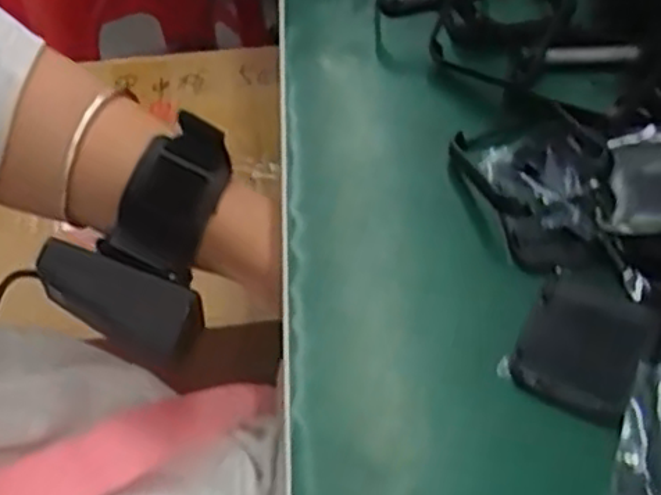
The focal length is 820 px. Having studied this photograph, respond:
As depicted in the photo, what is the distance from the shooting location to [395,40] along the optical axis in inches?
11.94

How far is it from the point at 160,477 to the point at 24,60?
180 millimetres

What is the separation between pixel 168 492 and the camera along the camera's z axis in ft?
1.105

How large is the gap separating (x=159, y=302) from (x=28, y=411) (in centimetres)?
8.5

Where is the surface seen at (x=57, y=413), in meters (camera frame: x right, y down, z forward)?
(-0.120, 0.073, 0.350)

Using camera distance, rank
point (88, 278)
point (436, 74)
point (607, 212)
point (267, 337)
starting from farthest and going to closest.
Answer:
point (267, 337)
point (88, 278)
point (436, 74)
point (607, 212)

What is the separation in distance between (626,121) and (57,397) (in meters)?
0.255

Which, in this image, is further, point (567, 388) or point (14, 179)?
point (14, 179)

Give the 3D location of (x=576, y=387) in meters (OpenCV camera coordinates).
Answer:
(0.062, 0.035, 0.208)

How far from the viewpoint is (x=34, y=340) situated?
1.204 ft

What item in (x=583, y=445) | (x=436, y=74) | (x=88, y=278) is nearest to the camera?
(x=583, y=445)

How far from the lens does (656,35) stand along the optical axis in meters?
0.275

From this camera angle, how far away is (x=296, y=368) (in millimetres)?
217

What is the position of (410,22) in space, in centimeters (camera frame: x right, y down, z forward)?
(2.8, -8.0, 29.6)

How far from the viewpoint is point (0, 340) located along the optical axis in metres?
0.357

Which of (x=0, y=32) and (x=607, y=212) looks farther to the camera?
(x=0, y=32)

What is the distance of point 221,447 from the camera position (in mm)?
356

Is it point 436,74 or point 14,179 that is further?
point 14,179

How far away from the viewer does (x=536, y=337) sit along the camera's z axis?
219mm

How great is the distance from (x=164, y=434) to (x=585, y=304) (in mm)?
207

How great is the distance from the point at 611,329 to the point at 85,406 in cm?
23.4

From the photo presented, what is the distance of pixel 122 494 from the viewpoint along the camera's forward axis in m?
0.328
